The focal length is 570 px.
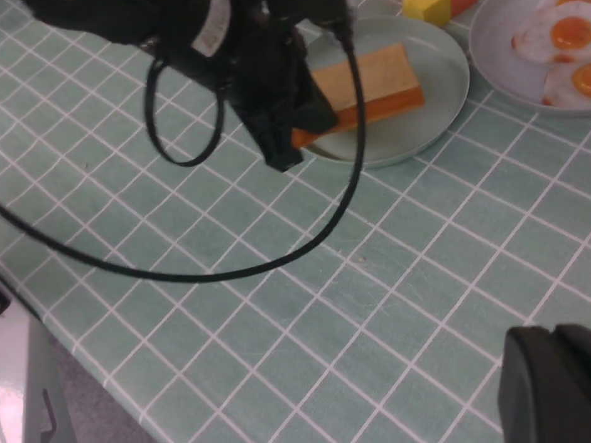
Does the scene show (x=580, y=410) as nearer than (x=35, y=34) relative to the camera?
Yes

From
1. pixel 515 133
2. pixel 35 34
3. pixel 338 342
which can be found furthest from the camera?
pixel 35 34

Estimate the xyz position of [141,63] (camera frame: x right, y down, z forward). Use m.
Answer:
(-0.186, -0.192, 0.704)

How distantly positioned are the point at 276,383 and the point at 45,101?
0.480 meters

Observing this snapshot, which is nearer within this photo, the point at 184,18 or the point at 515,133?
the point at 184,18

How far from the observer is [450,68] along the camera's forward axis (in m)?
0.551

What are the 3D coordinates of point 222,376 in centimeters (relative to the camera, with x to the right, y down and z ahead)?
(-5.9, 12.6, 46.4)

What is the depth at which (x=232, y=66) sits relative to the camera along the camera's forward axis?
373mm

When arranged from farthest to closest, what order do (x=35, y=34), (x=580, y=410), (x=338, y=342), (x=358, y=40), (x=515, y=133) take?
(x=35, y=34)
(x=358, y=40)
(x=515, y=133)
(x=338, y=342)
(x=580, y=410)

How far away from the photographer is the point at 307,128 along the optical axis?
485 mm

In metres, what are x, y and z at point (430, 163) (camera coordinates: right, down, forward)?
(0.123, -0.053, 0.514)

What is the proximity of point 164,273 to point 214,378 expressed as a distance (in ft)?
0.365

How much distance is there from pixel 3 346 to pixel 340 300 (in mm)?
319

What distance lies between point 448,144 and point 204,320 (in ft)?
0.891

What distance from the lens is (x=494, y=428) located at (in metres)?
0.388

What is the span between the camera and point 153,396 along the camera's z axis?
472mm

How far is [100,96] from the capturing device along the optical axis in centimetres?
69.2

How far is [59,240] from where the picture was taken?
589 millimetres

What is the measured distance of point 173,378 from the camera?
0.475 meters

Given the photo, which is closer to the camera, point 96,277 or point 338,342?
point 338,342

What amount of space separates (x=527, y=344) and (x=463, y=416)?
1.086ft

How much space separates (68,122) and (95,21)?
1.304 feet

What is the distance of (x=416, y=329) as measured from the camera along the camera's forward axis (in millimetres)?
438
